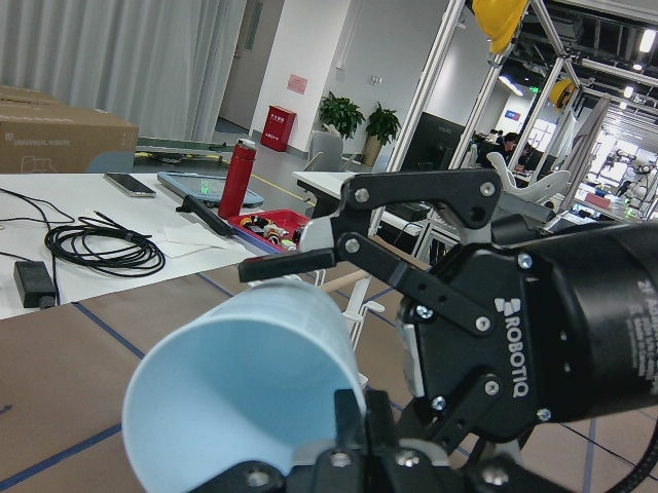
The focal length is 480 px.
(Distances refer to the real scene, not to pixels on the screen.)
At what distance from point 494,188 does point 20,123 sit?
2.937 m

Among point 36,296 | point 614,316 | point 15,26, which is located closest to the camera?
point 614,316

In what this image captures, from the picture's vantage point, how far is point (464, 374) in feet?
0.606

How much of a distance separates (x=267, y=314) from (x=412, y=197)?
6.9 centimetres

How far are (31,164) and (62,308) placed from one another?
2415 millimetres

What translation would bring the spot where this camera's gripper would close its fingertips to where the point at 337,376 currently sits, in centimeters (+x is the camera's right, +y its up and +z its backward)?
(-1.0, 0.3, -4.2)

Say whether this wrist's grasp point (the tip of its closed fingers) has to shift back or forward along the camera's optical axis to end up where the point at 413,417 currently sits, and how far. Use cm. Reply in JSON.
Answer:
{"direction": "forward", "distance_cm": 4.2}

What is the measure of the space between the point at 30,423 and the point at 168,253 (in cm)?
63.7

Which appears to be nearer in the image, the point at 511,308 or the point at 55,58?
the point at 511,308

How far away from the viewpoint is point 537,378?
0.613 ft

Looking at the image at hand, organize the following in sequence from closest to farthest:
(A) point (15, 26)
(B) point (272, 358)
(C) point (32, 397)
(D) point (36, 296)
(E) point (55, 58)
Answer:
(B) point (272, 358) < (C) point (32, 397) < (D) point (36, 296) < (A) point (15, 26) < (E) point (55, 58)

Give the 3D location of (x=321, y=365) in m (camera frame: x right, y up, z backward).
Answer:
(-0.005, -0.052, -0.212)

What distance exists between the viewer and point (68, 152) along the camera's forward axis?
9.188 ft

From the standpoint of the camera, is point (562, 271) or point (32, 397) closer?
point (562, 271)

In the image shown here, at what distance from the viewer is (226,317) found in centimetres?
15.3

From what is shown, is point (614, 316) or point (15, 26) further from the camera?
point (15, 26)

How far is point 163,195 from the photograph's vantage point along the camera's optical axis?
1.420 meters

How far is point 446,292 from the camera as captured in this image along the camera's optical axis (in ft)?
0.577

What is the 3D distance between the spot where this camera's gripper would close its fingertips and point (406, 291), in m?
0.047

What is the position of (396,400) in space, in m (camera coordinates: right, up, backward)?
(0.100, -0.234, -0.736)

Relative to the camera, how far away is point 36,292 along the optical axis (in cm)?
76.3

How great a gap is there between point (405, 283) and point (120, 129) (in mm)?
3292

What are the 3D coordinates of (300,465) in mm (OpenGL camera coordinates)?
(-8, -55, -120)

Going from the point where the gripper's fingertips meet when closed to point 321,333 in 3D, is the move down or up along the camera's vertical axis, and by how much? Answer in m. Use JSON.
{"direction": "up", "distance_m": 0.030}

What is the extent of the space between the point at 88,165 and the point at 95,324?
8.723 feet

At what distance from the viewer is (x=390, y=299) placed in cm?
108.4

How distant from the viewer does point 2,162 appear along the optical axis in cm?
249.6
